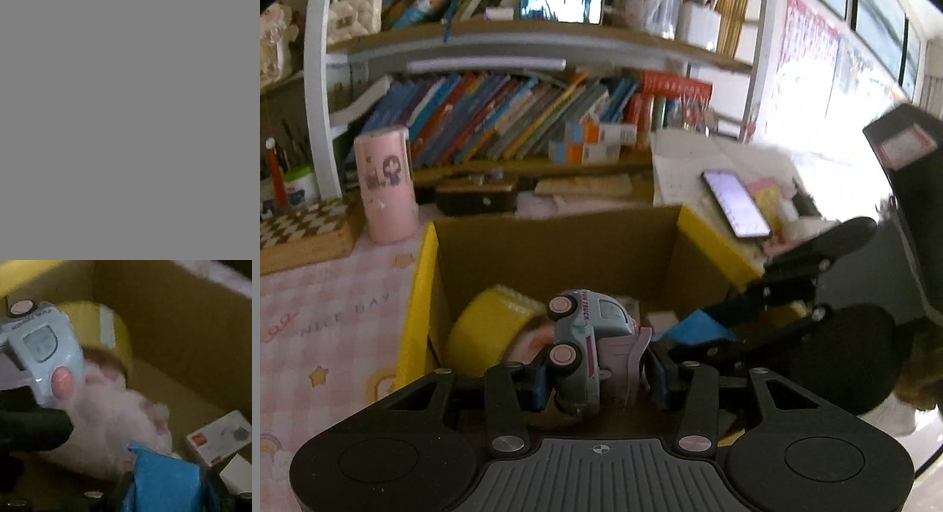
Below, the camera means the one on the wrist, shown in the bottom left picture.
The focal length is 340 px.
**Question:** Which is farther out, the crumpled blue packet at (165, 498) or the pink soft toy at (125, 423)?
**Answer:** The pink soft toy.

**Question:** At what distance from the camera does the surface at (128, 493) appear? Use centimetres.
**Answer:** 11.1 centimetres.

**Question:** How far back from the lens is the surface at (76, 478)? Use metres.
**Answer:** 0.237 metres.

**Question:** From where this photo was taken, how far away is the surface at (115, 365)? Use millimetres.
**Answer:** 232 millimetres.

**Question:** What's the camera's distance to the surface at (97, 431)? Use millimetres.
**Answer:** 204 millimetres.

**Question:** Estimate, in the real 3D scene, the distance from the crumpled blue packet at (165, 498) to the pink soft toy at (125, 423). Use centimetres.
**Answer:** 8.8 centimetres.

